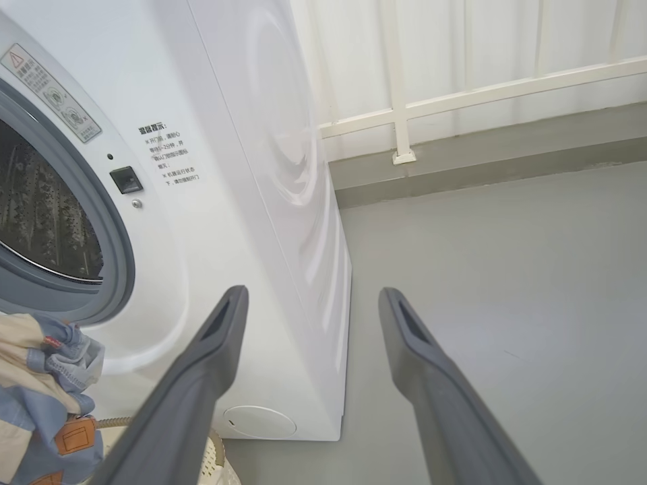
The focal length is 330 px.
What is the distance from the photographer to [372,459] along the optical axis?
1.481 ft

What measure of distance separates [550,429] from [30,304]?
688 mm

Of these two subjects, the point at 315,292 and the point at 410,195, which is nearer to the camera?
the point at 315,292

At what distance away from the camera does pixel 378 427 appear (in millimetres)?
486

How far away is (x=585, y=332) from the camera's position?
21.08 inches

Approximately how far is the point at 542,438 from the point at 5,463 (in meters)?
0.554

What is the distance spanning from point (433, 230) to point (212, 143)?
0.737 metres

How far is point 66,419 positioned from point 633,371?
0.677 metres

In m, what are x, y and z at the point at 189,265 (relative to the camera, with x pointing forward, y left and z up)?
(0.290, 0.120, -0.021)

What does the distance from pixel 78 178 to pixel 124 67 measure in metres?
0.121

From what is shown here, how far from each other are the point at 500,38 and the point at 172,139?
1.008 metres

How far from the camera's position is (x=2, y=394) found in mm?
215

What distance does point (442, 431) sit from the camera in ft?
0.205

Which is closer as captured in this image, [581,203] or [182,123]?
[182,123]

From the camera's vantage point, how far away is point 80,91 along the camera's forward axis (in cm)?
22.3

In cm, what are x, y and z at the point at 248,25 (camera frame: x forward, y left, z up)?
(31.0, 7.2, 20.9)

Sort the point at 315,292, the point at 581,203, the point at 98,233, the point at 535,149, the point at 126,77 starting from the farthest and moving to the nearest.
1. the point at 535,149
2. the point at 581,203
3. the point at 315,292
4. the point at 98,233
5. the point at 126,77

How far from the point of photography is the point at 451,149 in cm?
107.0

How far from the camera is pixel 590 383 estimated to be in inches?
18.45

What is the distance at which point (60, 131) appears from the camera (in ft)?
0.816

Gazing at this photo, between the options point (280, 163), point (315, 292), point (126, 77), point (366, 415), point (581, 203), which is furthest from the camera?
point (581, 203)

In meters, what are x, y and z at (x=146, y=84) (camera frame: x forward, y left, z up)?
(0.202, 0.113, 0.101)

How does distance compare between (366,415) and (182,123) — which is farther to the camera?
(366,415)
